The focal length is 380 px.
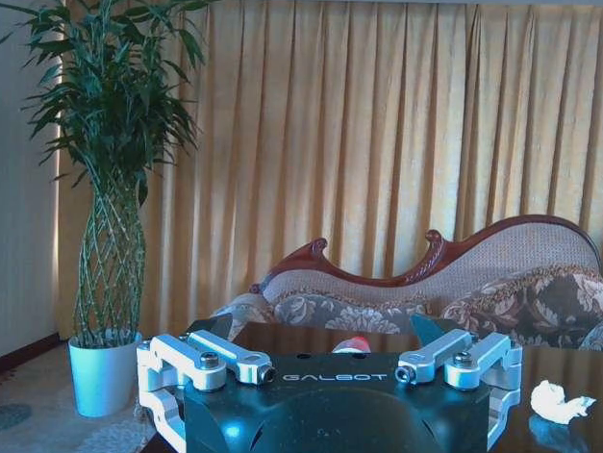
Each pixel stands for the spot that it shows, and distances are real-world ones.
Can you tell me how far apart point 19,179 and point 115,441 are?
1.63 meters

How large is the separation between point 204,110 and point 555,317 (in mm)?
2252

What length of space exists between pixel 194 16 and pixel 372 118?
1.32 m

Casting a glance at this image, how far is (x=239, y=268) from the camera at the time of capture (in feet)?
8.32

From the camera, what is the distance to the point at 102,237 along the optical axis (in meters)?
1.84

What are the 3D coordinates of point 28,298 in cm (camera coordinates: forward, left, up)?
(236.3, 171.3, -45.3)

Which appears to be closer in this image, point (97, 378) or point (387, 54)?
point (97, 378)

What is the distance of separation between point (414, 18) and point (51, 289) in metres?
2.96

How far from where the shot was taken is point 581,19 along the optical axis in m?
2.32

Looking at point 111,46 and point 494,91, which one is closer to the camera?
point 111,46

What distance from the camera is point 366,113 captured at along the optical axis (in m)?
2.42

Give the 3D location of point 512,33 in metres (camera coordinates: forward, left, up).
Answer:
(2.359, -1.313, 1.206)

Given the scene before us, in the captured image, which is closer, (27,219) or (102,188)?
(102,188)

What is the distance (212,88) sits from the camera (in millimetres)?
2492

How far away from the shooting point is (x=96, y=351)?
5.730ft

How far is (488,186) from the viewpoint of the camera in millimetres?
2398

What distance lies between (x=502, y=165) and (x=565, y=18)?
0.96 meters

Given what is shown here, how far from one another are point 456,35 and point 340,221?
1354 millimetres

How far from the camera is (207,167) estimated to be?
251.9cm

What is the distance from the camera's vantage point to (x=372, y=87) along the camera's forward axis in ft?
7.90

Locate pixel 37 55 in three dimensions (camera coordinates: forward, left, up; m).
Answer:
(2.352, 1.626, 1.057)
